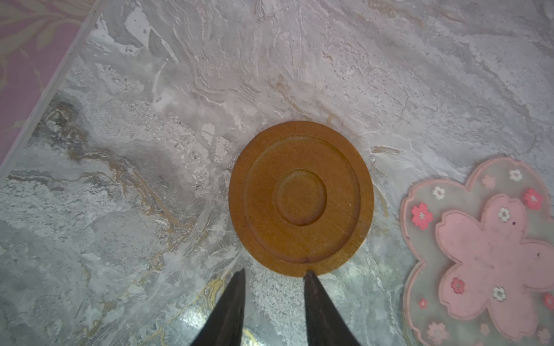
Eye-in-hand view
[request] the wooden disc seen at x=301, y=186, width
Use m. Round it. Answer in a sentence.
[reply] In reality, the wooden disc seen at x=301, y=186 is 0.11 metres wide.
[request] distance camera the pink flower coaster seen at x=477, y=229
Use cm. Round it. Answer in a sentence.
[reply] The z-distance from the camera to the pink flower coaster seen at x=477, y=229 is 15 centimetres.
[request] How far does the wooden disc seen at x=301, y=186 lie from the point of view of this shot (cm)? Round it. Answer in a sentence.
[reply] The wooden disc seen at x=301, y=186 is at a depth of 15 centimetres.
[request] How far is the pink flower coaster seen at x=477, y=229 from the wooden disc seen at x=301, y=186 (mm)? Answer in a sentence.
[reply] In the real scene, the pink flower coaster seen at x=477, y=229 and the wooden disc seen at x=301, y=186 are separated by 145 millimetres, point to point.
